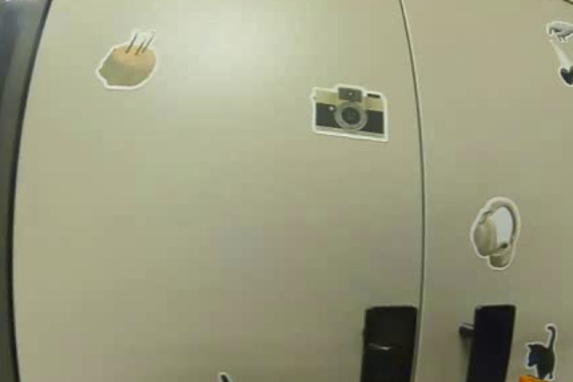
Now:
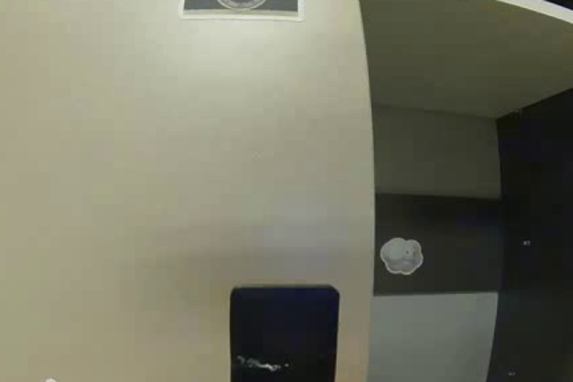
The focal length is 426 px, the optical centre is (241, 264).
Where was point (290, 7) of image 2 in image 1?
[379, 130]
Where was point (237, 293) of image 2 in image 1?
[369, 311]
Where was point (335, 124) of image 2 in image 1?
[404, 212]
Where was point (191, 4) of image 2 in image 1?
[319, 121]
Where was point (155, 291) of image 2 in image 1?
[299, 311]
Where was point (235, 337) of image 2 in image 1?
[368, 334]
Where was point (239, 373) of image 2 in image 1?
[368, 355]
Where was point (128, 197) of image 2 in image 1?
[285, 252]
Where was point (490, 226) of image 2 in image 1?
hidden
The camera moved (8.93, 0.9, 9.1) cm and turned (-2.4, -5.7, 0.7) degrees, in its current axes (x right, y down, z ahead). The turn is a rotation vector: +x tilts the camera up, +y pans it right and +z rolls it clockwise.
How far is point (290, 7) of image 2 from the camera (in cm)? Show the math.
Match in image 1: (379, 130)
Lens distortion: too large to triangulate
Estimated depth ≈ 14.0 cm
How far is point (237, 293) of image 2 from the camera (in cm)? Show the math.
Match in image 1: (369, 311)
Lens distortion: too large to triangulate
Estimated depth ≈ 11.5 cm
